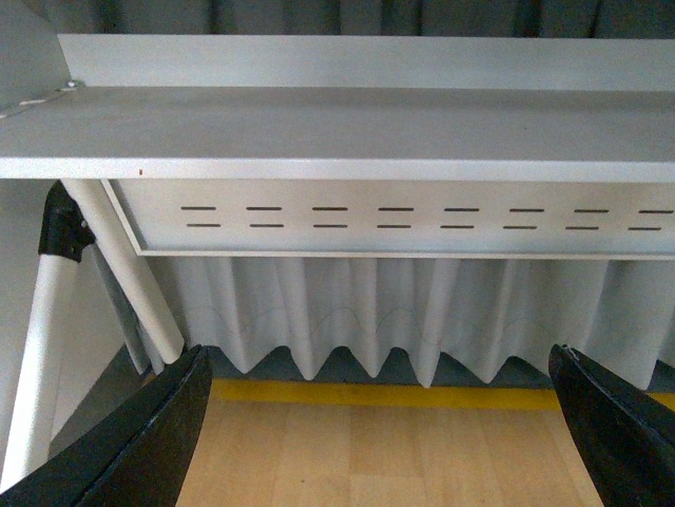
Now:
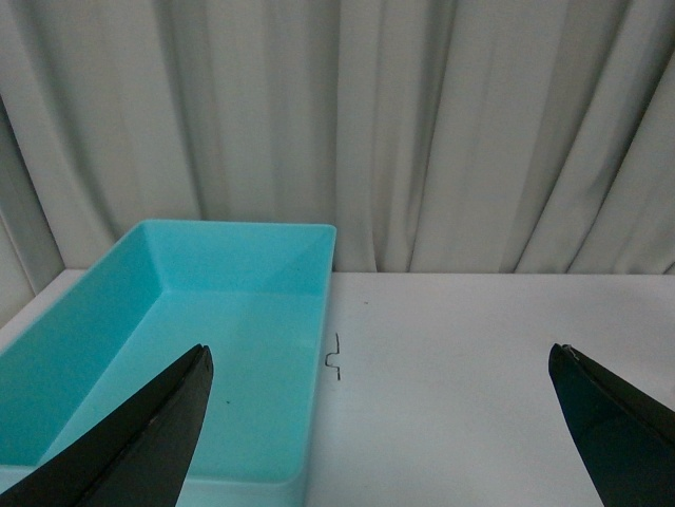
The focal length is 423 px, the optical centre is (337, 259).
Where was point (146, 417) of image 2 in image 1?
on the gripper
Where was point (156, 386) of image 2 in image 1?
on the gripper
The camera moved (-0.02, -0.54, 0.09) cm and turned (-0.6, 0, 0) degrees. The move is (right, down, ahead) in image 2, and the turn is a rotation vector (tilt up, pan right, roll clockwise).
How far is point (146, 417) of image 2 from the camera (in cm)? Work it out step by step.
Match in image 1: it moves with the camera, so can't triangulate
Depth by eye ≈ 7.3 cm
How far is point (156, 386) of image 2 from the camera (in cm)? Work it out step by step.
Match in image 1: it moves with the camera, so can't triangulate
Depth by eye ≈ 8.2 cm
